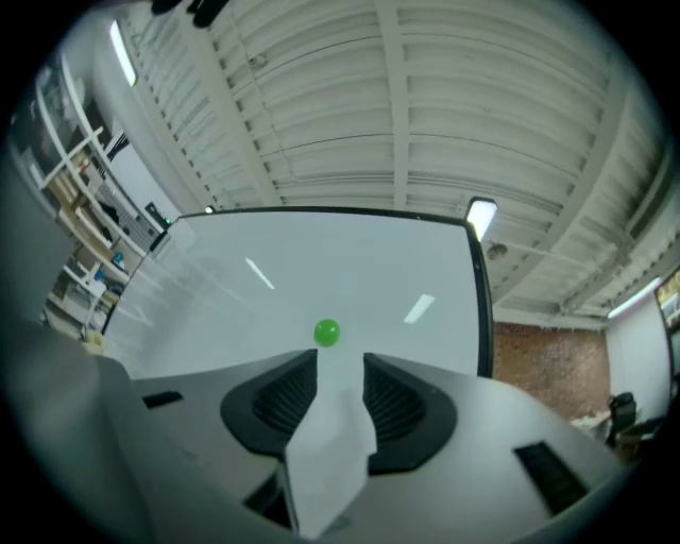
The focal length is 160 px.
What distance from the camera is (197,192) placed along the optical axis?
213.6 cm

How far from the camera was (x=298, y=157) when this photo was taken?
1.434 metres

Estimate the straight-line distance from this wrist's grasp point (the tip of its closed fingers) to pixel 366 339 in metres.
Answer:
0.085

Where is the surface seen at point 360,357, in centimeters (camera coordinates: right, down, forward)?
(2.4, 9.9, 16.7)

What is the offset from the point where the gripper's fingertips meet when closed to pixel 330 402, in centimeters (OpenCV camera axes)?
(-0.2, 8.9, 3.8)

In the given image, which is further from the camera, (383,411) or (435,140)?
(435,140)

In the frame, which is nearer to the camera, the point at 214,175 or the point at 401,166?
the point at 401,166

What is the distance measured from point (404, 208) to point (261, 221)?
4.342 ft

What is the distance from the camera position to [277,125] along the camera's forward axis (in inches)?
46.21

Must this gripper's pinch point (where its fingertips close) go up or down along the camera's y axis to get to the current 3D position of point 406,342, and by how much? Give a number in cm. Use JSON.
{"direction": "down", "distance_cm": 3.0}

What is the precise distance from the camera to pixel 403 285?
20.8 centimetres

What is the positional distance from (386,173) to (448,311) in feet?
4.959

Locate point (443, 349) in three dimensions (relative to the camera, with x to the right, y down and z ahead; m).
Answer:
(0.117, 0.089, 0.151)

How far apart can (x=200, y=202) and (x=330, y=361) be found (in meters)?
3.541

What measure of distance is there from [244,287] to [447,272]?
12.72 inches

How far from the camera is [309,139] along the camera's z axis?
124.0 centimetres

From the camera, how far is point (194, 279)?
297mm

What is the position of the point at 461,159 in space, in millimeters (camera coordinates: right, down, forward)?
(982, -881, 954)

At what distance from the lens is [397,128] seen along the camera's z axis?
2.779 ft

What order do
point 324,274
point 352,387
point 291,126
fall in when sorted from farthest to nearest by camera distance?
point 291,126 → point 324,274 → point 352,387

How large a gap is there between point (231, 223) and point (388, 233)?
0.423 metres

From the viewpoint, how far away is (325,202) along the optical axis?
1840mm

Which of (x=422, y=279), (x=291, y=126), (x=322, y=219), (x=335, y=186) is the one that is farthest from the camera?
(x=335, y=186)

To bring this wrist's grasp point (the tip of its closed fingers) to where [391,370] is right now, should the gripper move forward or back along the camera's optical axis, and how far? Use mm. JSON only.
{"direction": "back", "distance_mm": 29}

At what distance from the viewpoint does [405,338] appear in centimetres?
16.9

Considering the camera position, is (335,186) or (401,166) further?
(335,186)

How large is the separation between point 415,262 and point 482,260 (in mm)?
111
